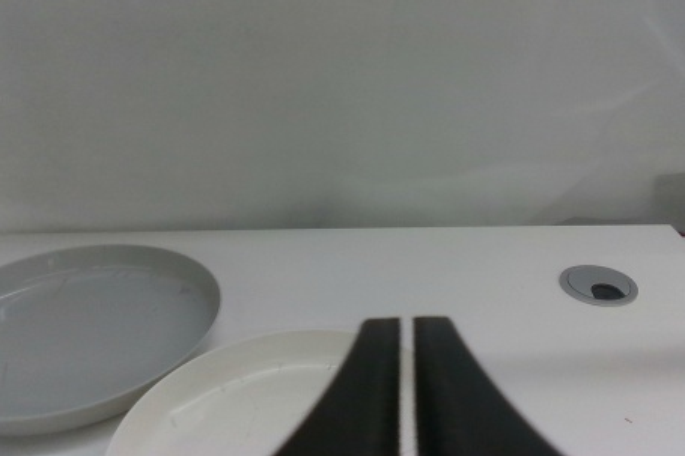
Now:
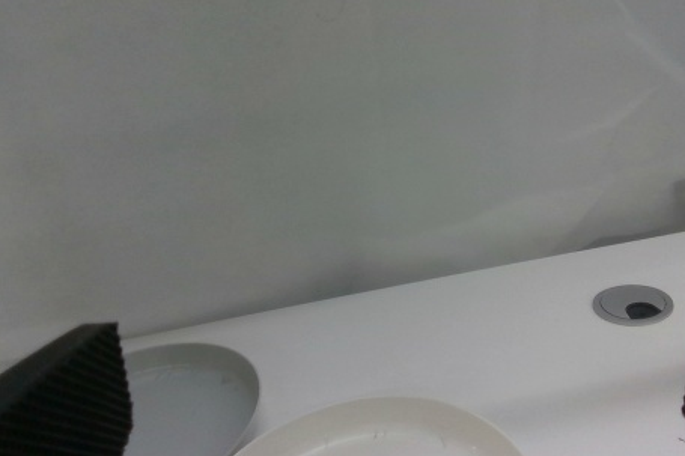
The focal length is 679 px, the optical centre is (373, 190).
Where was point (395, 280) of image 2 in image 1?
[368, 223]
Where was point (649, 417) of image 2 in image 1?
[601, 394]
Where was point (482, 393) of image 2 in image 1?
hidden
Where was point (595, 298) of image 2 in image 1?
[563, 273]
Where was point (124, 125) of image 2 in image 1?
[120, 12]
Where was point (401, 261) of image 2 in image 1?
[377, 204]
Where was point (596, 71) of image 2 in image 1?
[608, 50]
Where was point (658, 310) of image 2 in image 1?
[622, 295]
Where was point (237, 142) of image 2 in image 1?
[234, 52]
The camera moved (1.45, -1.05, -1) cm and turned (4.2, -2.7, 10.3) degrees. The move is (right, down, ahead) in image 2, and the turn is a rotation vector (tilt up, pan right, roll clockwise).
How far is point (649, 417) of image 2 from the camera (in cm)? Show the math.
Match in image 1: (601, 394)
Lens distortion: small
Without the rotation = (601, 394) rotated by (-4.2, 2.7, -10.3) degrees = (682, 404)
Shift in x = 682 − 649 = 33 px
Pixels from centre = 682 − 373 = 309 px
Depth = (focal length × move right − pixels from centre × move ahead) ÷ shift = (679 × 1.45 − 309 × (-1)) ÷ 33 = (984.55 − (-309)) ÷ 33 = 1293.55 ÷ 33 = 39.2 cm
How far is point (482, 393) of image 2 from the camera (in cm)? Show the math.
Match in image 1: hidden, so can't triangulate
Depth by eye ≈ 44.7 cm
